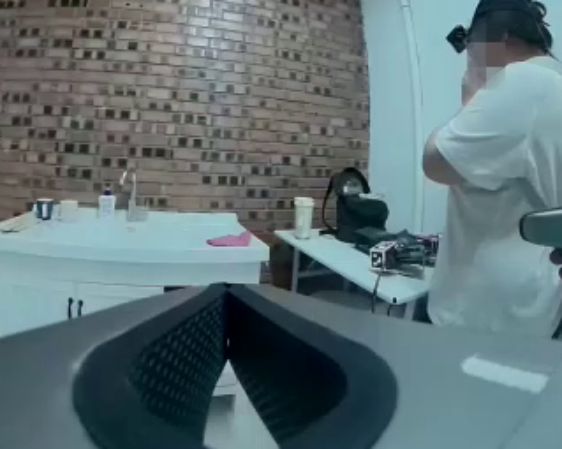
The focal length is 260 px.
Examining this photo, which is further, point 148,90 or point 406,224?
point 406,224

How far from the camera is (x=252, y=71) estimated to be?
1276 mm

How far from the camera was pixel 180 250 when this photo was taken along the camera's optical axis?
0.815m

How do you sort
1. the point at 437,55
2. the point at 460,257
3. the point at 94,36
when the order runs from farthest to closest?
the point at 437,55 > the point at 94,36 > the point at 460,257

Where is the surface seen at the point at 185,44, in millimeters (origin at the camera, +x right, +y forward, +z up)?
(-470, 1094, 915)

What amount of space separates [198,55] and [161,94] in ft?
0.962

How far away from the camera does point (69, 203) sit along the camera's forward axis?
37.84 inches

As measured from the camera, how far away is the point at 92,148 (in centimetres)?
102.5

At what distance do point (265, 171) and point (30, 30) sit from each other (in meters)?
1.492

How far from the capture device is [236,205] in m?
1.393

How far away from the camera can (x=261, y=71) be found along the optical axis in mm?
1296

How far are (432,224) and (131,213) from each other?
1.475m

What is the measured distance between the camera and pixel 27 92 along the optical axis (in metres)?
0.812

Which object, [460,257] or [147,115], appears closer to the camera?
[460,257]

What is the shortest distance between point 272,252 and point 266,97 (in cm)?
87.2

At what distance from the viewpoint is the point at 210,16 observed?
43.70 inches

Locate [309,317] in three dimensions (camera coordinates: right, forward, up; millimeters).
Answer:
(9, 88, -30)

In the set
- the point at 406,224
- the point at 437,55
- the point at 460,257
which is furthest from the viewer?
the point at 406,224

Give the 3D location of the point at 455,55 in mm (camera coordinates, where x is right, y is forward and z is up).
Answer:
(906, 1062, 768)

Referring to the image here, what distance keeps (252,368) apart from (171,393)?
0.112 ft

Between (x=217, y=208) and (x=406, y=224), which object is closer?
(x=217, y=208)

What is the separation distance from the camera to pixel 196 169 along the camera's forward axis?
1262 mm

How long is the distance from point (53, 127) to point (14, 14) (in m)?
0.709
